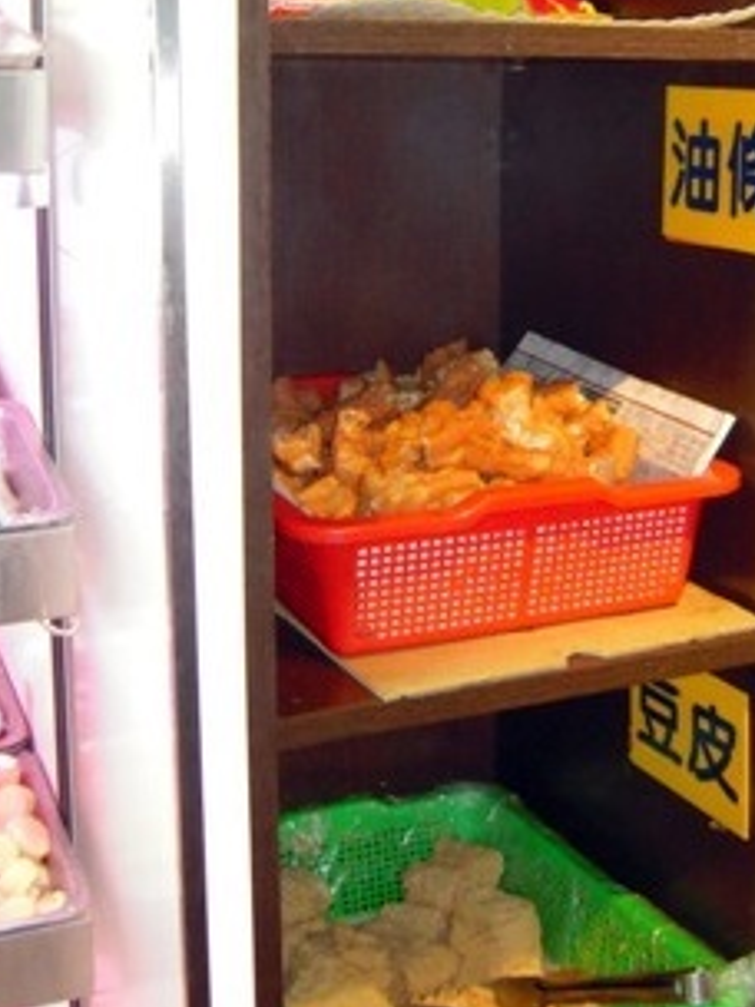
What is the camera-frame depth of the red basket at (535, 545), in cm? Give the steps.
Opposite edges: (274, 522), (738, 489)
Physical size across the view ≈ 36.6 cm
Apparent size = √((738 − 274)² + (522 − 489)²) = 465 px
Focal length ≈ 1470 px
Distance = focal length × physical size / apparent size = 1470 × 36.6 / 465 = 115.7 cm
